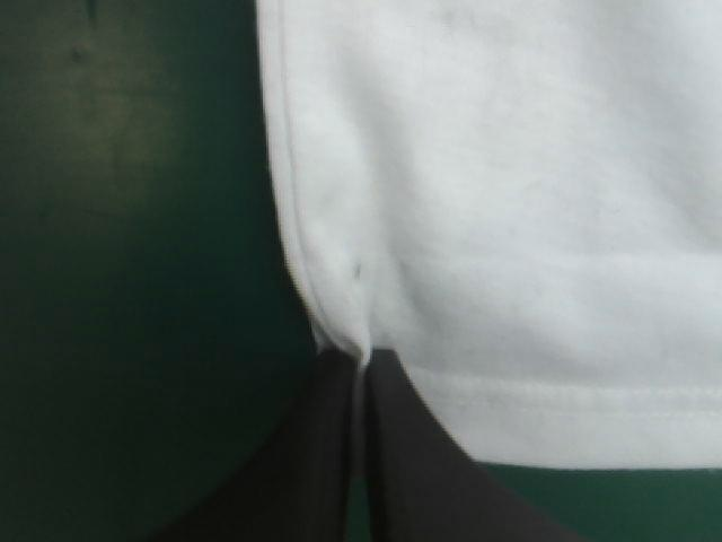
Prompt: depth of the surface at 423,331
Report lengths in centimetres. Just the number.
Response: 11.9

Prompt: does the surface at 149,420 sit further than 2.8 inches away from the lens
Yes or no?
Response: Yes.

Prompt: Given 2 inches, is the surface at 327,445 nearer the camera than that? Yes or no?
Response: No.

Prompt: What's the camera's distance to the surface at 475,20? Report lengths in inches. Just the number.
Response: 4.0

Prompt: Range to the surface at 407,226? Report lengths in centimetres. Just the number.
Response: 11.1

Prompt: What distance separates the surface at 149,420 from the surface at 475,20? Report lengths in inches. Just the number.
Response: 4.2

